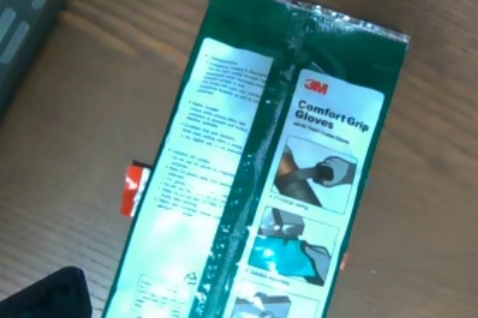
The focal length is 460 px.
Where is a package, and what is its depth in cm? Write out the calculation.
Position in the image: (215, 310)
Edge pixels: (150, 178), (346, 243)
Span in the image = sqrt((346 - 150)**2 + (243 - 178)**2) = 206 px
Actual span ~ 13.3 cm
Depth = focal length * actual span / span in the image = 460 * 13.3 / 206 = 29.7 cm
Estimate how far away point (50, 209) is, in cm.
30.2
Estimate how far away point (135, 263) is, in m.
0.287
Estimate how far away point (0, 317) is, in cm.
7.2
